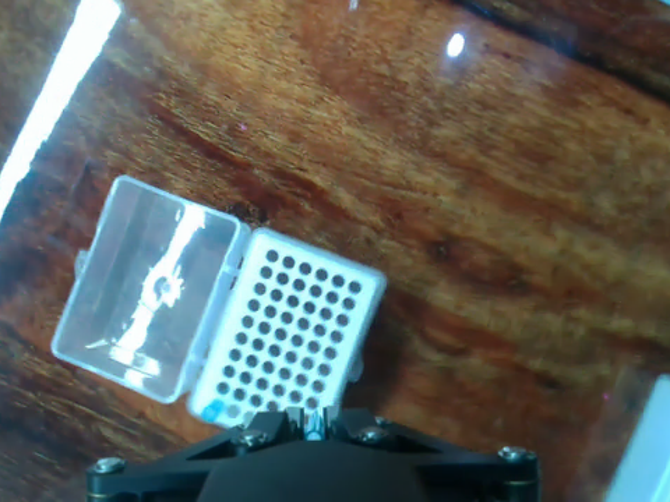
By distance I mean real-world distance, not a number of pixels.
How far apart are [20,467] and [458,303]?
320 mm

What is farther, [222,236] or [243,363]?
[222,236]

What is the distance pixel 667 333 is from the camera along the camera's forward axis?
0.43m

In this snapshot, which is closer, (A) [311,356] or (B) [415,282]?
(A) [311,356]

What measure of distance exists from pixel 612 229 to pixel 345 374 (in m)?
0.21

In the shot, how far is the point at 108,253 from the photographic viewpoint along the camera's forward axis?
43.1 centimetres

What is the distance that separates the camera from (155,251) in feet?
1.41

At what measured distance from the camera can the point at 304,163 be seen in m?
0.43

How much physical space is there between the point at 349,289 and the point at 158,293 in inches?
5.56

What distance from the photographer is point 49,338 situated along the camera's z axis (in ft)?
1.42

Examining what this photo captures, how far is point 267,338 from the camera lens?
374 mm

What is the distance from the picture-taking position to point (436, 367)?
43.2cm

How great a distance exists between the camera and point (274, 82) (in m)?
0.43

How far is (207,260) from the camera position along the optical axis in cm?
43.1

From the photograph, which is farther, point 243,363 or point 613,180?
point 613,180

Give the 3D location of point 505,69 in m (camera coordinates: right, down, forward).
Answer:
(0.117, -0.124, 0.433)

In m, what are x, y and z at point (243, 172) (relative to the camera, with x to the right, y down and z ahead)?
(-0.063, -0.054, 0.432)

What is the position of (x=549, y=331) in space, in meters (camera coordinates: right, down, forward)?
(0.145, 0.054, 0.433)

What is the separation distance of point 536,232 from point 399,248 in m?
0.09

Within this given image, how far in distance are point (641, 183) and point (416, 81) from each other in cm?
16.7

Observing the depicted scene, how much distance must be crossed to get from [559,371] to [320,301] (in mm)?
178
